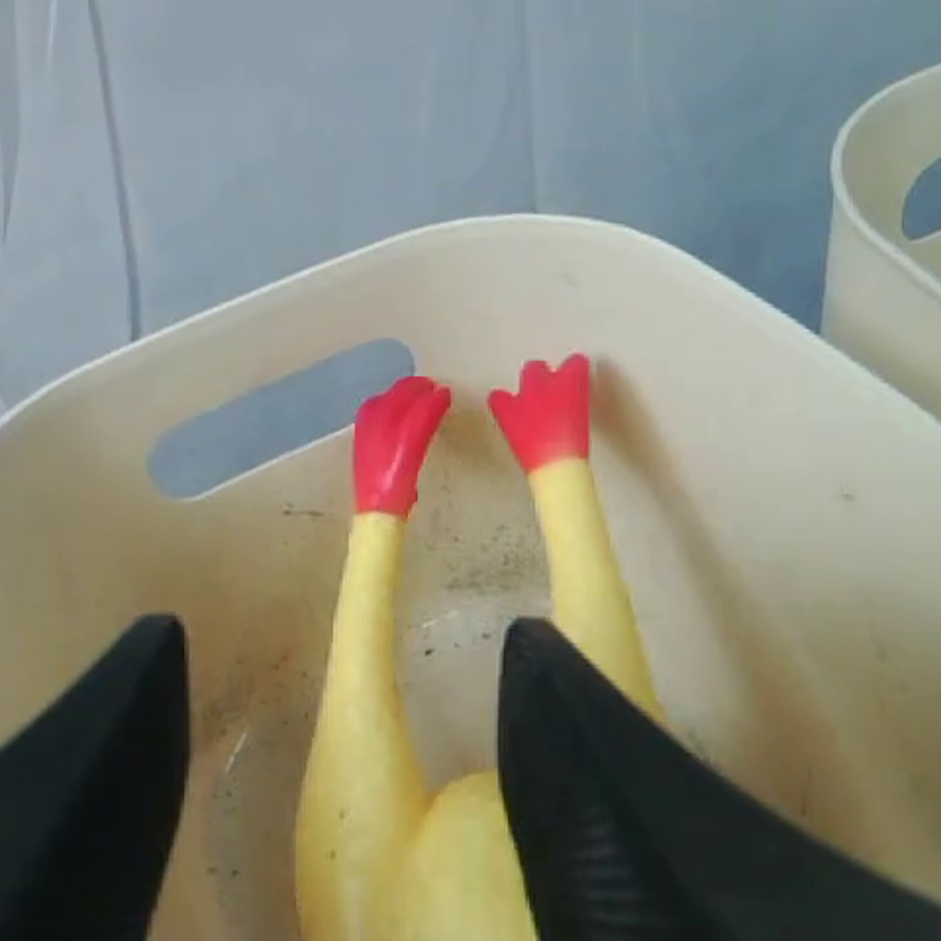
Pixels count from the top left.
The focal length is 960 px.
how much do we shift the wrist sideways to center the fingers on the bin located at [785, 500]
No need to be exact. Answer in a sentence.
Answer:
I'd say 93 mm to the right.
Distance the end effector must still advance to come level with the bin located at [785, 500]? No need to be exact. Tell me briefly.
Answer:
Approx. 85 mm.
